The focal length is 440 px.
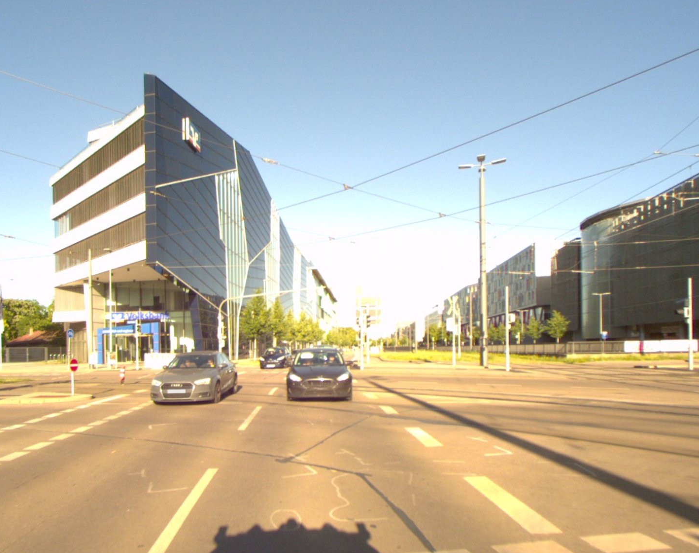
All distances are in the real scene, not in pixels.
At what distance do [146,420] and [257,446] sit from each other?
3.83 m

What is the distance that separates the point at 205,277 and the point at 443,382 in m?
28.9

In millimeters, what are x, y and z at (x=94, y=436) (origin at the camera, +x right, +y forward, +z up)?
(-4884, 7456, -2988)

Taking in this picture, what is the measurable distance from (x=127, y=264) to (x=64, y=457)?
104 feet

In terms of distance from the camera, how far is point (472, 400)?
42.4 feet

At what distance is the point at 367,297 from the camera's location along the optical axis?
112 feet

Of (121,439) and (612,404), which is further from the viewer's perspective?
(612,404)

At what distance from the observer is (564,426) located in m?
8.80

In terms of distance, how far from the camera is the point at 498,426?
8.90 meters

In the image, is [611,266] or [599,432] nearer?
[599,432]

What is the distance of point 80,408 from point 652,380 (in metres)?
20.8

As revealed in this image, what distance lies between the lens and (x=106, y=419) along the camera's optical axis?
30.8ft

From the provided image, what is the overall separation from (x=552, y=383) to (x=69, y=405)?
56.1 ft

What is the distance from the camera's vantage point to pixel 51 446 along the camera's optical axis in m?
6.65

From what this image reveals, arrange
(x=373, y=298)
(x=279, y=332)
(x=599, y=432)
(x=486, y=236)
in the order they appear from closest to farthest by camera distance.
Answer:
(x=599, y=432)
(x=486, y=236)
(x=373, y=298)
(x=279, y=332)

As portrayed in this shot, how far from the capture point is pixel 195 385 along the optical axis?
415 inches

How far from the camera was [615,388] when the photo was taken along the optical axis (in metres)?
16.0

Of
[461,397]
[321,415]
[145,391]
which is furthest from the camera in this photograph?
[145,391]

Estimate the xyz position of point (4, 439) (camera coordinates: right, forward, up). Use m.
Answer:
(-6.66, 7.28, -3.06)

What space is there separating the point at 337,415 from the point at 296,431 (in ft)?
6.60

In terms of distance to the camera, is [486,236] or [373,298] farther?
[373,298]

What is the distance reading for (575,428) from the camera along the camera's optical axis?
8607 millimetres

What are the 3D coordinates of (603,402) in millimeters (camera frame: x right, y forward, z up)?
(6507, 12233, -3380)
